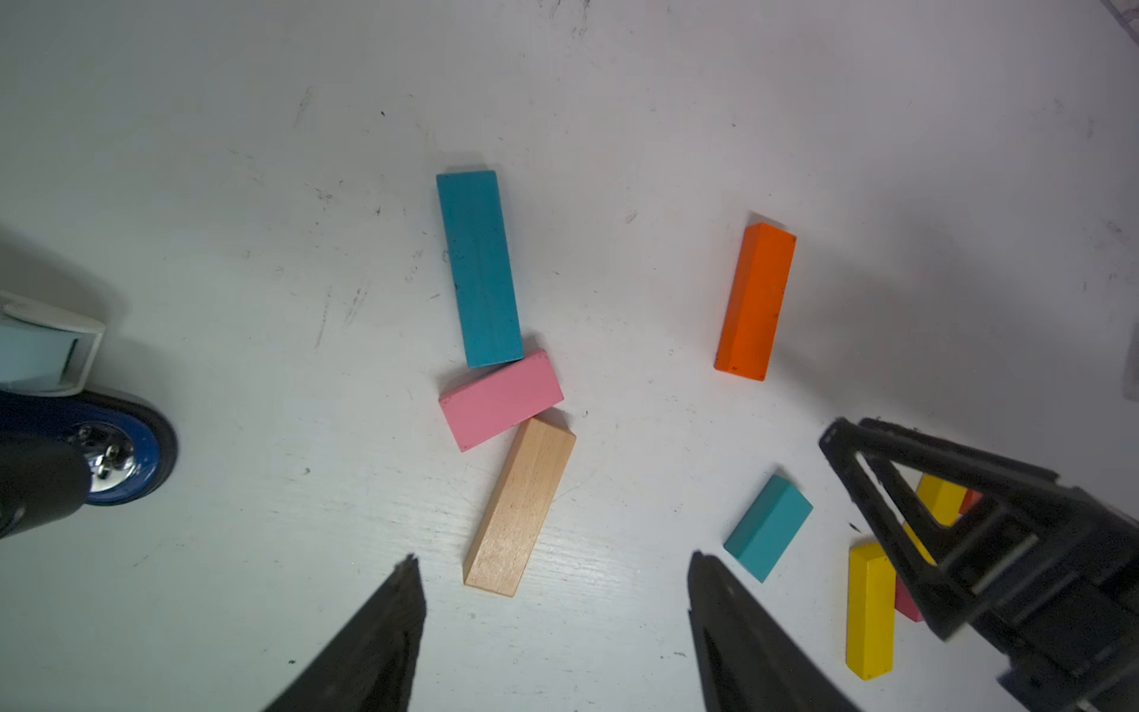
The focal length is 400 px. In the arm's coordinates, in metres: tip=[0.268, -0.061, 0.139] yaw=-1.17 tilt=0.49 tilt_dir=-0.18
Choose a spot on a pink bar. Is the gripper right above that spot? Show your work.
Pink bar: pixel (492, 404)
Spot straight below the gripper: (501, 440)
Offset right in the picture ≈ -0.004 m
Offset up in the picture ≈ 0.018 m
Picture right, in the arm's axes = (cos(yaw), sin(yaw)) = (cos(-1.17), sin(-1.17)) = (0.390, -0.921)
Picture up, in the arm's axes = (-sin(yaw), cos(yaw)) = (0.921, 0.390)
Move = offset right × picture right + offset up × picture up = -0.004 × (0.390, -0.921) + 0.018 × (0.921, 0.390) = (0.015, 0.011) m
New position = tip + move = (0.268, -0.061) + (0.015, 0.011) = (0.283, -0.050) m
Length of the move = √(0.015² + 0.011²) = 0.019 m
Lined up (within 0.02 m)? 0.019 < 0.02, so yes
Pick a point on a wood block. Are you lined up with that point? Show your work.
Wood block: pixel (528, 480)
Spot straight below the gripper: (501, 440)
Offset right in the picture ≈ 0.014 m
Offset up in the picture ≈ -0.021 m
Picture right, in the arm's axes = (cos(yaw), sin(yaw)) = (cos(-1.17), sin(-1.17)) = (0.390, -0.921)
Picture up, in the arm's axes = (-sin(yaw), cos(yaw)) = (0.921, 0.390)
Move = offset right × picture right + offset up × picture up = 0.014 × (0.390, -0.921) + (-0.021) × (0.921, 0.390) = (-0.014, -0.021) m
New position = tip + move = (0.268, -0.061) + (-0.014, -0.021) = (0.254, -0.082) m
Length of the move = √((-0.014)² + (-0.021)²) = 0.025 m
Lined up (within 0.02 m)? 0.025 ≥ 0.02, so no
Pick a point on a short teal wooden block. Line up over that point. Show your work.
Short teal wooden block: pixel (773, 520)
Spot straight below the gripper: (501, 440)
Offset right in the picture ≈ 0.178 m
Offset up in the picture ≈ -0.065 m
Picture right, in the arm's axes = (cos(yaw), sin(yaw)) = (cos(-1.17), sin(-1.17)) = (0.390, -0.921)
Picture up, in the arm's axes = (-sin(yaw), cos(yaw)) = (0.921, 0.390)
Move = offset right × picture right + offset up × picture up = 0.178 × (0.390, -0.921) + (-0.065) × (0.921, 0.390) = (0.010, -0.189) m
New position = tip + move = (0.268, -0.061) + (0.010, -0.189) = (0.278, -0.250) m
Length of the move = √(0.010² + (-0.189)²) = 0.189 m
Lined up before moving (within 0.02 m)? 0.189 ≥ 0.02, so no
